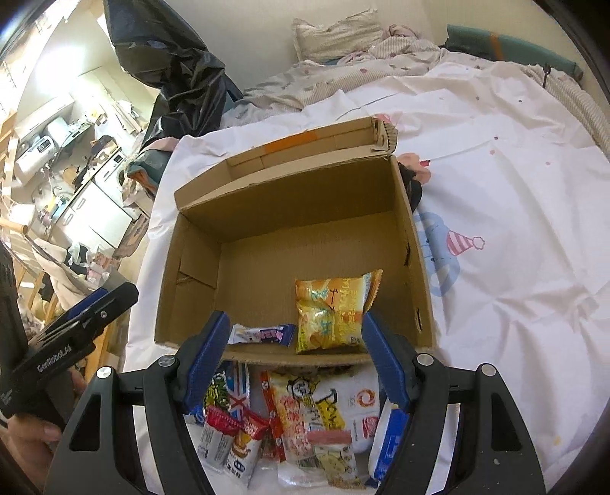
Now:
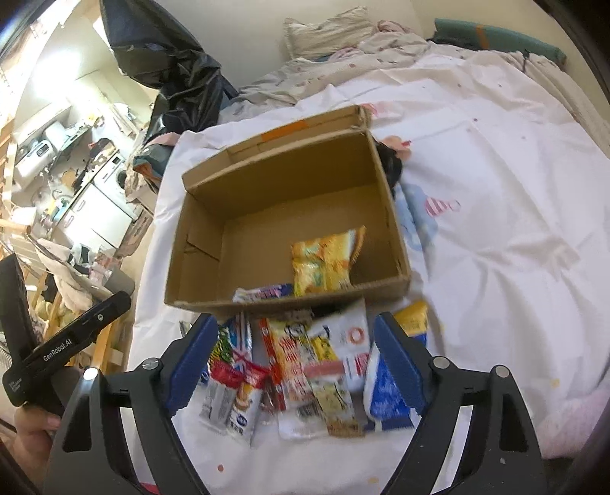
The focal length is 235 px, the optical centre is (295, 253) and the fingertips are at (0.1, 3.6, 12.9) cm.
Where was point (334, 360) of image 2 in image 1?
[340, 426]
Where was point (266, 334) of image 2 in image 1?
[266, 387]
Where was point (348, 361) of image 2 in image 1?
[355, 423]
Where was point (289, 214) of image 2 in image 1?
[294, 243]
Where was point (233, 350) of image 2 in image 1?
[230, 395]
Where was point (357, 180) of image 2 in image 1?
[375, 207]
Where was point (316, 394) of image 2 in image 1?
[318, 457]
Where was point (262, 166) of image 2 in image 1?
[264, 188]
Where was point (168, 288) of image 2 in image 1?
[158, 323]
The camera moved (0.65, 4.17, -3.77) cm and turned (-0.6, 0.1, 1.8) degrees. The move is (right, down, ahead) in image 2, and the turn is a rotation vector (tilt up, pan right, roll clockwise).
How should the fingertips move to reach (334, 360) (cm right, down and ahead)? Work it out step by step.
Match in image 1: (340, 426)
Lens distortion: too large to triangulate
Estimated depth ≈ 17.6 cm
Right of the camera ≈ 3.2 cm
Down from the camera ≈ 8.7 cm
From the fingertips = (right, down, depth) - fingertips = (3.2, 8.7, 17.6) - (0.1, 3.6, 12.9) = (3.1, 5.1, 4.7) cm
Is that point where the fingertips would close? no
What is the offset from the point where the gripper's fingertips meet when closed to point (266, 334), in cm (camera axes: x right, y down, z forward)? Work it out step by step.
Match in image 1: (266, 387)
Lens distortion: too large to triangulate
Estimated depth ≈ 23.5 cm
Right of the camera ≈ -3.0 cm
Down from the camera ≈ 8.5 cm
From the fingertips = (right, down, depth) - fingertips = (-3.0, 8.5, 23.5) - (0.1, 3.6, 12.9) = (-3.1, 4.9, 10.6) cm
Is that point where the fingertips would close? no
